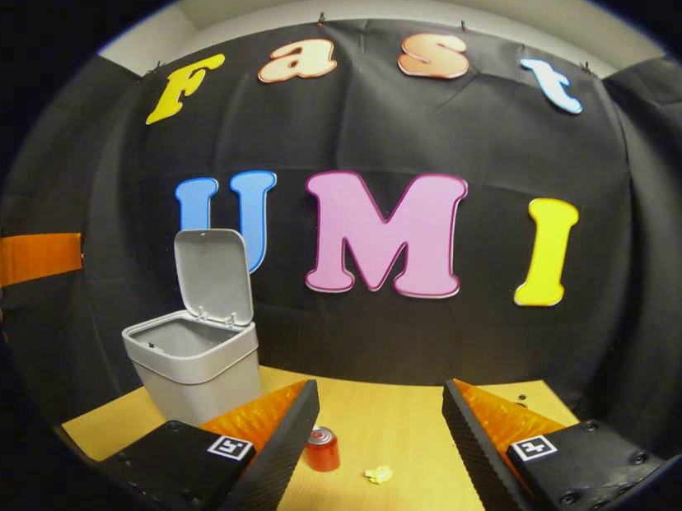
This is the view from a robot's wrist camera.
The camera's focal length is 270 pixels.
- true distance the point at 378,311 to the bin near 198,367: 39.2 centimeters
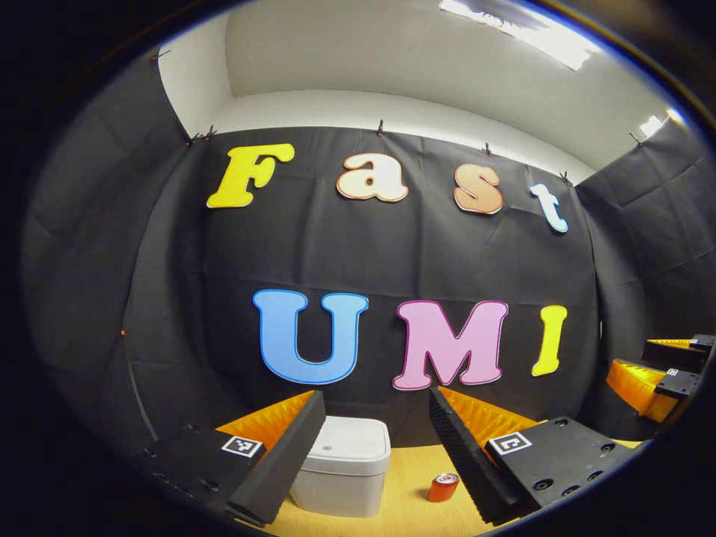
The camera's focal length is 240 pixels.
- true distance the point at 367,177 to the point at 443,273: 42.3 centimeters
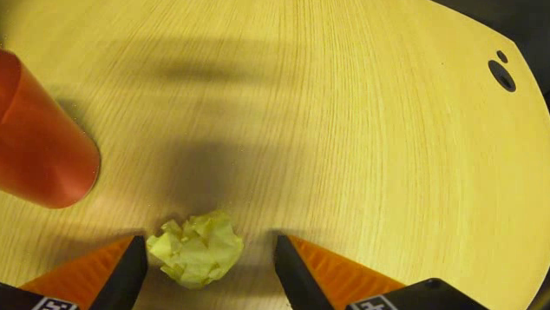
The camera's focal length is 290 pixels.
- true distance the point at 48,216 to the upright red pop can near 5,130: 9.6 centimeters
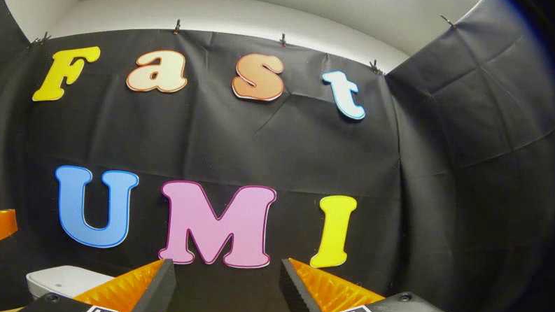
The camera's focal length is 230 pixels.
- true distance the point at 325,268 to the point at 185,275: 46.0 centimeters
